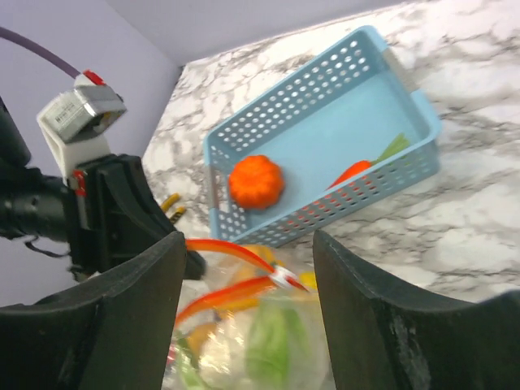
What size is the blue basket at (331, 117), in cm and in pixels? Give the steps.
Actual span ≈ 29.6 cm
Edge pixels: (211, 227), (417, 86)
Apparent span = sqrt((417 - 211)^2 + (227 - 86)^2) = 250 px
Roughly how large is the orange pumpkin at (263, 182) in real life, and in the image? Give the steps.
Actual span ≈ 8.1 cm
Edge pixels: (228, 182), (283, 182)
Apparent span = 283 - 228 = 55 px
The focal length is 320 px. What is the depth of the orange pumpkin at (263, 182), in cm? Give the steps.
Distance = focal length * actual span / apparent span = 320 * 8.1 / 55 = 47.1 cm
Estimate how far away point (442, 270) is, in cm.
32.9
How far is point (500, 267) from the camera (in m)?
0.302
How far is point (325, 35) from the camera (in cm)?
58.0
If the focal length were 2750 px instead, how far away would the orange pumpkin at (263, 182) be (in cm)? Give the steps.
Distance = focal length * actual span / apparent span = 2750 * 8.1 / 55 = 405.0 cm
